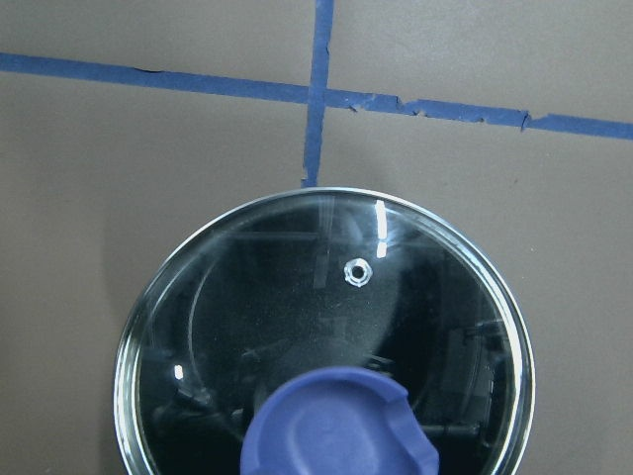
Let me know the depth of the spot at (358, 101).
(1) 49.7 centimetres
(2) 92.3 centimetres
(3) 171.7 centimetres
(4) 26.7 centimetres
4
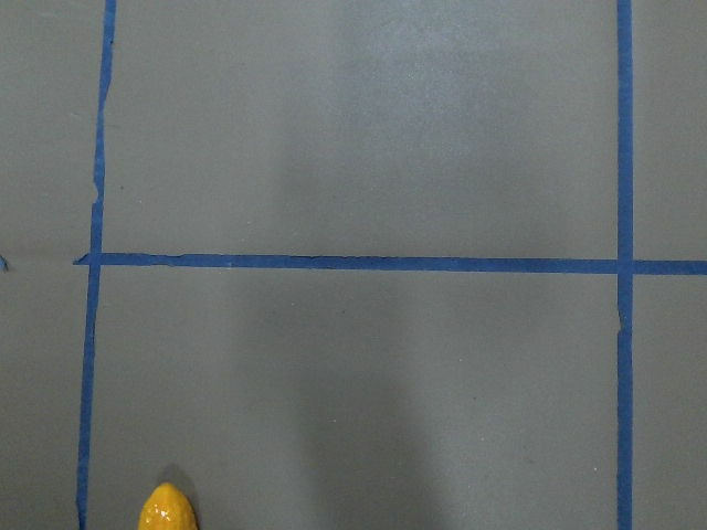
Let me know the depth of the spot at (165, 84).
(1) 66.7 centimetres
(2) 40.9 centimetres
2
